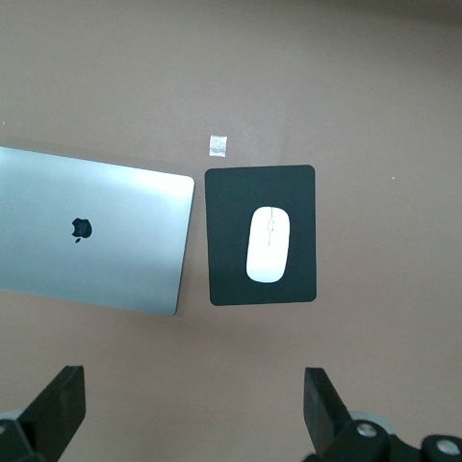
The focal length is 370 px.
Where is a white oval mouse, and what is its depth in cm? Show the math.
Location: (269, 228)
Endpoints: (264, 282), (271, 207)
Size in pixels = √((271 - 264)² + (282 - 207)²) = 75 px
Real size ≈ 11.5 cm
Depth = focal length · real size / size in pixels = 370 · 11.5 / 75 = 56.7 cm
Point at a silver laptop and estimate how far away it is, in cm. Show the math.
Location: (88, 231)
Endpoints: (71, 299), (92, 162)
Size in pixels = √((92 - 71)² + (299 - 162)²) = 139 px
Real size ≈ 20.8 cm
Depth = focal length · real size / size in pixels = 370 · 20.8 / 139 = 55.4 cm
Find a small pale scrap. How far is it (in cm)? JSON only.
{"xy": [217, 141], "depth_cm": 54.7}
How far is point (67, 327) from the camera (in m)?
0.576
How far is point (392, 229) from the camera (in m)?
0.563
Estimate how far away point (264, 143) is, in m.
0.548
